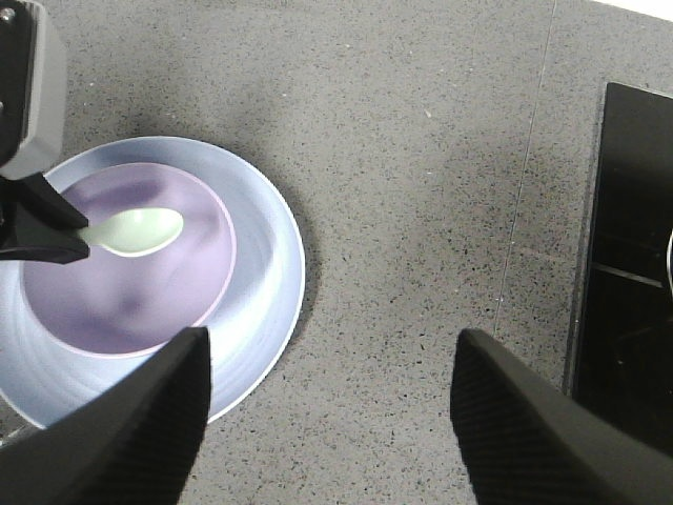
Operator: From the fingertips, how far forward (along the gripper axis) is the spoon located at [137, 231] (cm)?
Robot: About 21.9 centimetres
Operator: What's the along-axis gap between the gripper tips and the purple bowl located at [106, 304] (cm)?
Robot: About 22.8 centimetres
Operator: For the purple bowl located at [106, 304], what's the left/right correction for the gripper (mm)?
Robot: Left: 160 millimetres
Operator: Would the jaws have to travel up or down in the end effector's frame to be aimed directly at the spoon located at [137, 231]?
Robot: Down
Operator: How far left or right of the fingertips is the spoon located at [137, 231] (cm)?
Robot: Left: 12.8 centimetres
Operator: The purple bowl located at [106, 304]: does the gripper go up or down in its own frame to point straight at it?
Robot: Down
